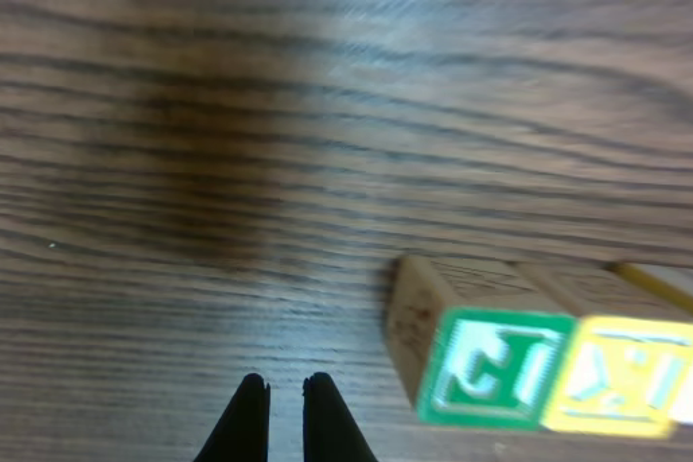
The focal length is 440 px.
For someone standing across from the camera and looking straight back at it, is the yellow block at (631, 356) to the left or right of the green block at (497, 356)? left
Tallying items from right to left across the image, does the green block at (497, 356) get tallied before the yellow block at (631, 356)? no
